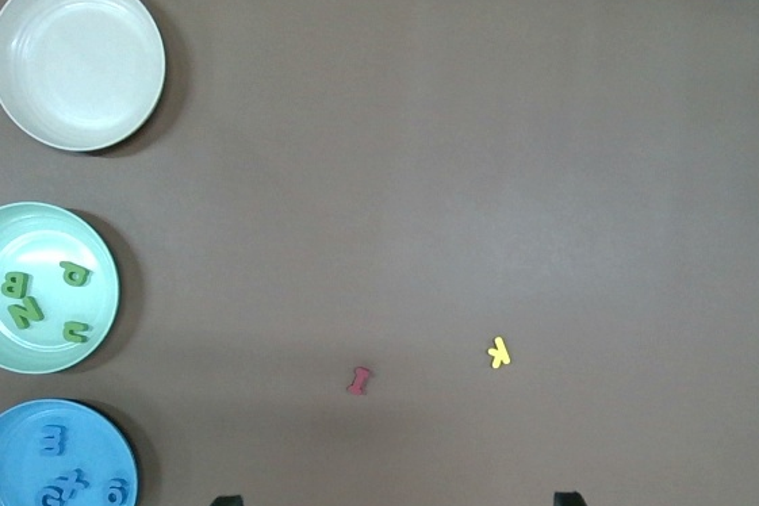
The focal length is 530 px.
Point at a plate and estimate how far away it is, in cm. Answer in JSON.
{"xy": [58, 271], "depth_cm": 61.5}
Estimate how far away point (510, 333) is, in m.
0.619
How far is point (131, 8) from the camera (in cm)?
59.6
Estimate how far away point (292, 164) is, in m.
0.614
